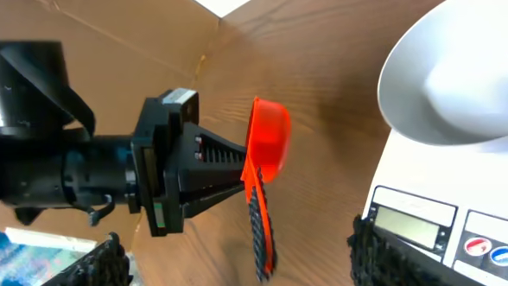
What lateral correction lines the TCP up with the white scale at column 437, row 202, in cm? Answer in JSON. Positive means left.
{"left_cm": -16.6}
